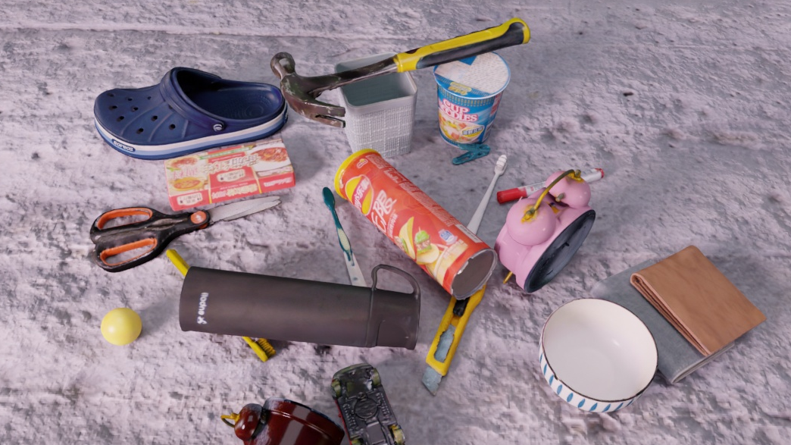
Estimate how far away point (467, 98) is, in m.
0.87
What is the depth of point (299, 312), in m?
0.70
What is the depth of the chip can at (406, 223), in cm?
80.8
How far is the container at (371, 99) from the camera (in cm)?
90.2
